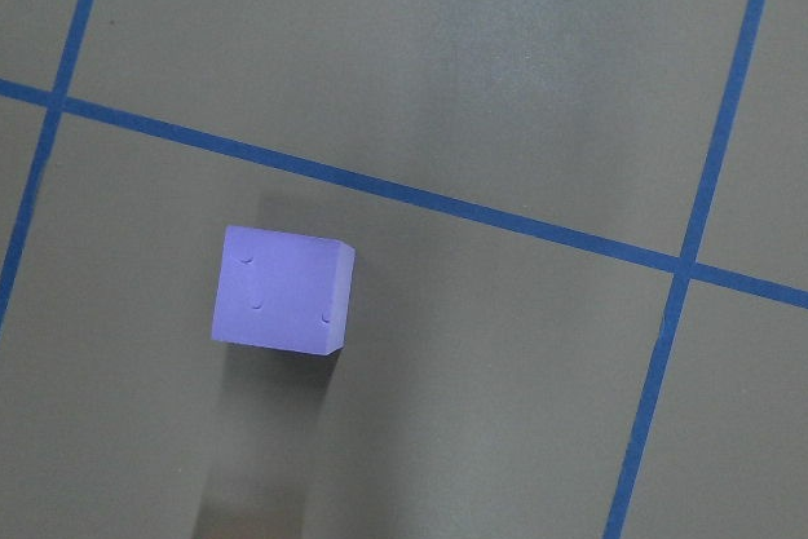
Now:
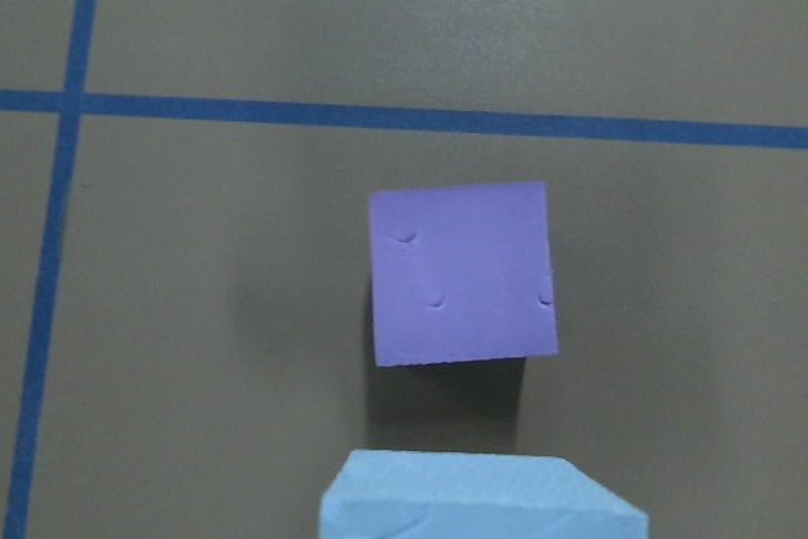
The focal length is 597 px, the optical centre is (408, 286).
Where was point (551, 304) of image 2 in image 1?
[330, 322]
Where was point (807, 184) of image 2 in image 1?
[567, 267]
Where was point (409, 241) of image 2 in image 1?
[247, 262]
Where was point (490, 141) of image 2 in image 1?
[349, 191]
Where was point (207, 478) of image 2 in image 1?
[109, 387]
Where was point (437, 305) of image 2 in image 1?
[256, 308]
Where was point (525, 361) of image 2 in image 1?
[340, 351]
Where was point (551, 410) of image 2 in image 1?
[351, 388]
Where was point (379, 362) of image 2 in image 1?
[214, 337]
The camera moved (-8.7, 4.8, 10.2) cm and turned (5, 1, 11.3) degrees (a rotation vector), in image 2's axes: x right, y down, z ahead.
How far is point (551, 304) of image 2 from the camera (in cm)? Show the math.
Match in image 1: (330, 322)
Lens distortion: small
With the camera's turn undone = (330, 322) rotated by (-5, -1, -11.3) degrees = (332, 390)
Shift in x = 332 − 551 = -219 px
Pixels from centre = 332 − 408 = -76 px
Depth = (focal length × move right − pixels from centre × move ahead) ÷ shift = (597 × (-8.7) − (-76) × 10.2) ÷ (-219) = (-5193.9 − (-775.2)) ÷ (-219) = -4418.7 ÷ (-219) = 20.2 cm
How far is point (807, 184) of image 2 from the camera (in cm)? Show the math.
Match in image 1: (567, 267)
Lens distortion: small
With the camera's turn undone = (567, 267) rotated by (-5, -1, -11.3) degrees = (554, 289)
Shift in x = 554 − 807 = -253 px
Pixels from centre = 554 − 408 = 146 px
Depth = (focal length × move right − pixels from centre × move ahead) ÷ shift = (597 × (-8.7) − 146 × 10.2) ÷ (-253) = (-5193.9 − 1489.2) ÷ (-253) = -6683.1 ÷ (-253) = 26.4 cm
